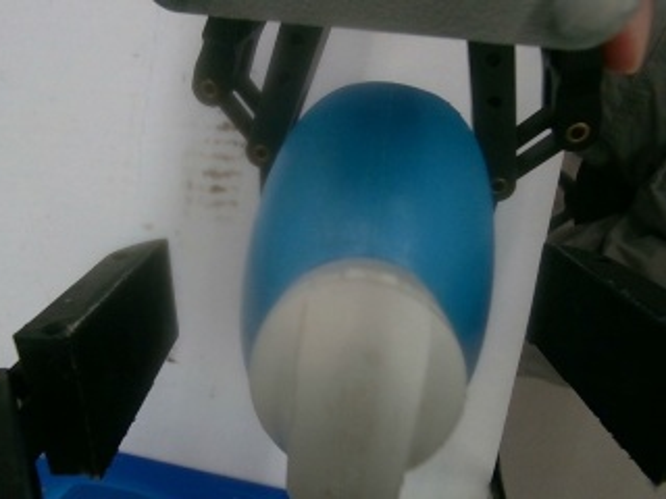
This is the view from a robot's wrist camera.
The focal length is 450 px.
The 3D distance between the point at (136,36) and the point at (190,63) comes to 0.045 m.
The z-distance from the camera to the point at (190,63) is 0.320 m.
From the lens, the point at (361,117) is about 0.092 m away.
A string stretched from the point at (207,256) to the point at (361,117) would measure 0.263 m.
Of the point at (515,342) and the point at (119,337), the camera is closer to the point at (119,337).
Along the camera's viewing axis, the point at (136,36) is 0.318 m out.
